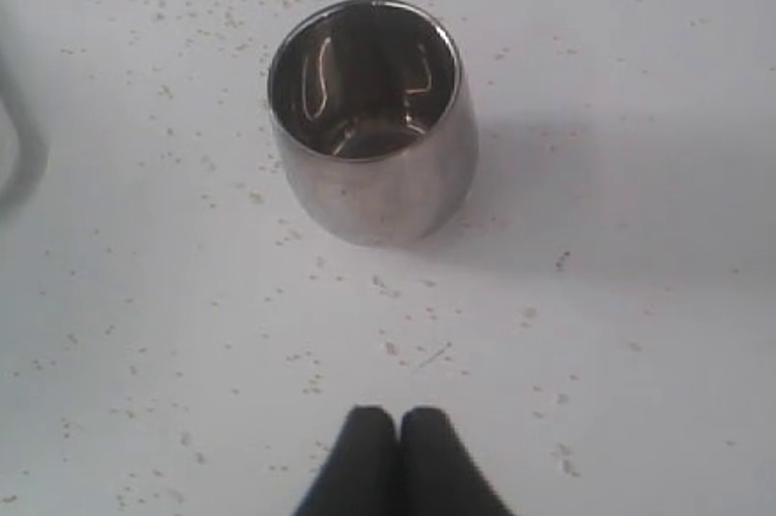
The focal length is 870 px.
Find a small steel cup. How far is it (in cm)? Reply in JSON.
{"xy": [370, 98], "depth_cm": 35.5}
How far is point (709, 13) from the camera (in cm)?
39.6
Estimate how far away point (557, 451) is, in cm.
31.5
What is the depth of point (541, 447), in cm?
31.6
